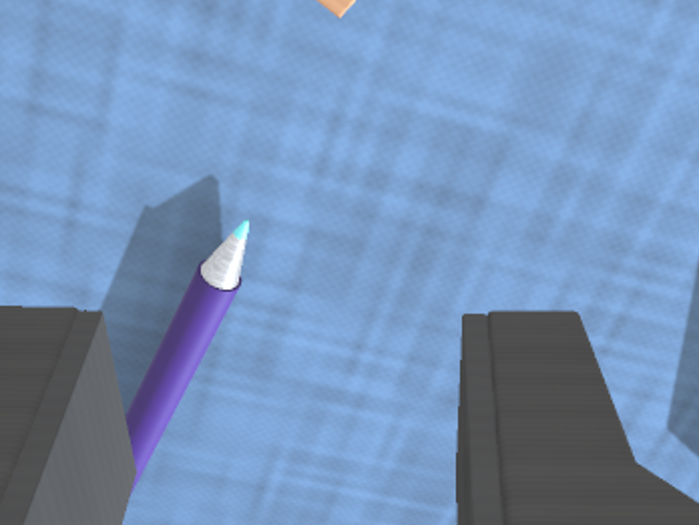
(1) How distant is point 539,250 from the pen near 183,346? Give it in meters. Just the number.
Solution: 0.088
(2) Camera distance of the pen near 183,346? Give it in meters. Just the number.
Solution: 0.259
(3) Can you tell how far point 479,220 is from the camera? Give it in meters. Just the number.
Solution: 0.246
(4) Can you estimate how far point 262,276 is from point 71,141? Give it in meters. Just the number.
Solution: 0.054
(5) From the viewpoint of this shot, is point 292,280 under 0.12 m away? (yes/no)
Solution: no
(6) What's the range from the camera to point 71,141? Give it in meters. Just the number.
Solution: 0.238
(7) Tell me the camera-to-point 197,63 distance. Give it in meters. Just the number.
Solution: 0.224
